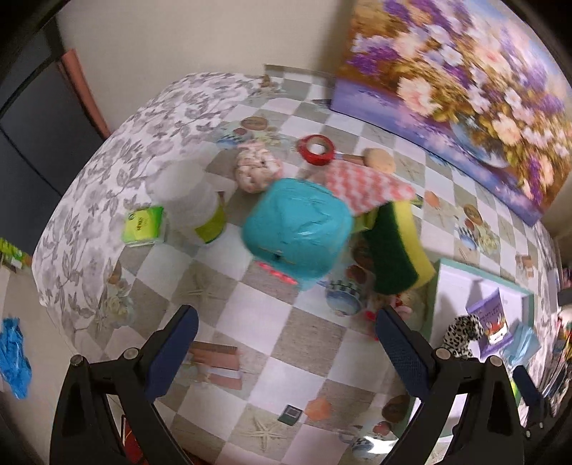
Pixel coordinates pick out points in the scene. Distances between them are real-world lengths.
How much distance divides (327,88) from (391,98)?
0.14m

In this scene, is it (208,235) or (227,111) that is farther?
(227,111)

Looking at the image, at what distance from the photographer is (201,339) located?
219 mm

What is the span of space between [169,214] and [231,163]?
15.5cm

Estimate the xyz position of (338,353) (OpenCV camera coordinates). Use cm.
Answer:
(5.8, 11.8, 21.6)

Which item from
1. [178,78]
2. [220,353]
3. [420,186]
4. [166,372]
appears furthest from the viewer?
[178,78]

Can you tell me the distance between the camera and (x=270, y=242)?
172mm

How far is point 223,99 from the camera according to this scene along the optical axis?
39.2 cm

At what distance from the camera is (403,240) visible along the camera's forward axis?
0.624 feet

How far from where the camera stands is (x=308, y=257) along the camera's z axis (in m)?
0.17

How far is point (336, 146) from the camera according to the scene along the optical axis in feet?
1.08

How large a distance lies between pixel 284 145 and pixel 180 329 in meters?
0.32

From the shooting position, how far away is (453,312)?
0.734ft

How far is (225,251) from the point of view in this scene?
26.0cm

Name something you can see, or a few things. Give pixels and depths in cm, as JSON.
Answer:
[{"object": "white bottle", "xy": [192, 207], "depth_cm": 19.0}, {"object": "green tissue pack", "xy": [142, 226], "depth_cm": 24.6}, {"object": "teal sponge block", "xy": [296, 229], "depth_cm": 17.4}, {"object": "checkered counter", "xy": [250, 322], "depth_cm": 22.8}, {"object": "pink checked cloth", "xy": [364, 184], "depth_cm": 20.7}, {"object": "yellow-green sponge", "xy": [397, 247], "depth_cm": 19.4}]

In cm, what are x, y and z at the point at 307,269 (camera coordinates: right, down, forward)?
(1.7, 1.8, 16.6)

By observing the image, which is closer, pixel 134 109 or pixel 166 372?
pixel 166 372

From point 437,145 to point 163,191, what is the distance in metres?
0.46
